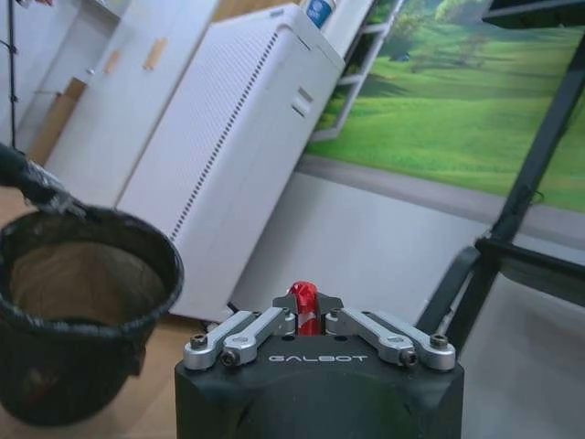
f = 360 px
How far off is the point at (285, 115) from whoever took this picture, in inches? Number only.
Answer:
44.6
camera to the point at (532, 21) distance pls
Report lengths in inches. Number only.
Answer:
33.1
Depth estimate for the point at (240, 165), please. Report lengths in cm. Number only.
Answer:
108.3
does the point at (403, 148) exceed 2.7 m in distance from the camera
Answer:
no
